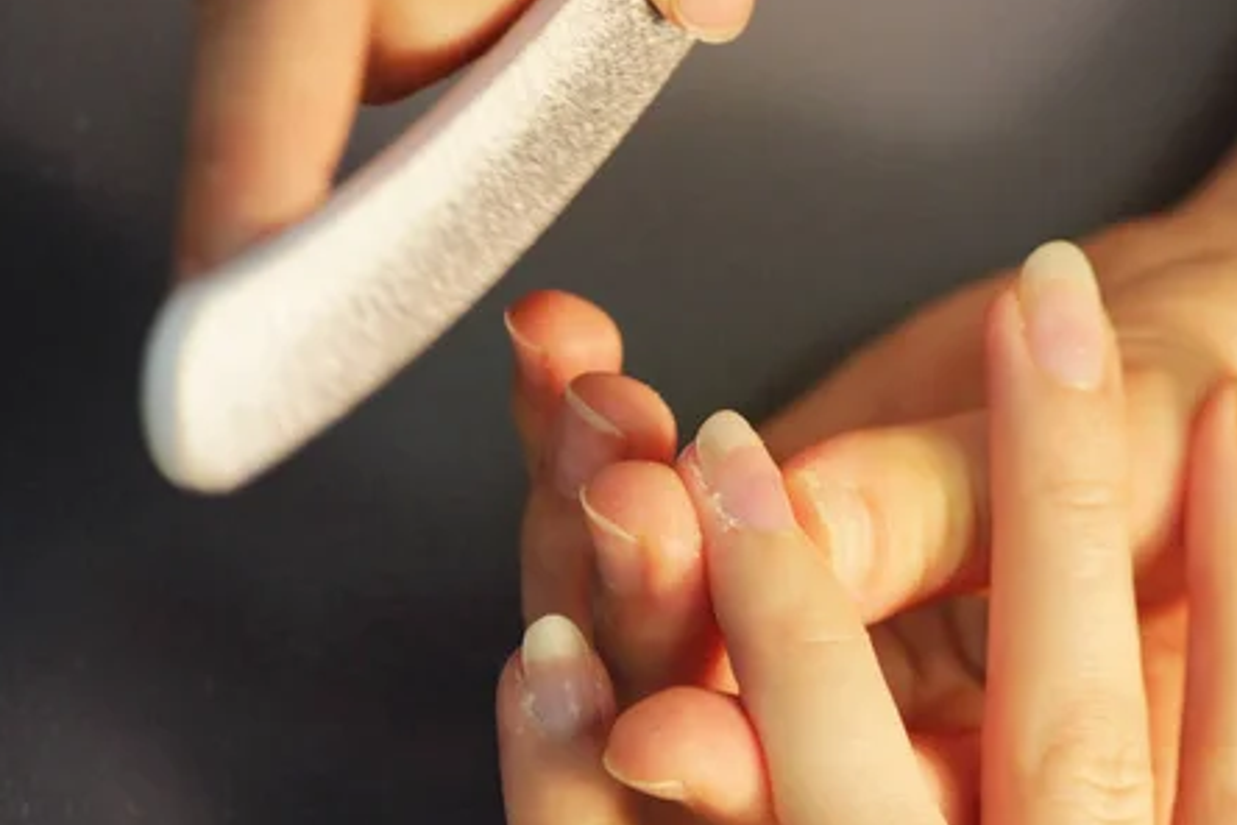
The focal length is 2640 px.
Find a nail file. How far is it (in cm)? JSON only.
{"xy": [405, 232], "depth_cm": 34.9}
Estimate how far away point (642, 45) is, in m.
0.398
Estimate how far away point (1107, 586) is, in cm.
40.6
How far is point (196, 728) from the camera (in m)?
0.460
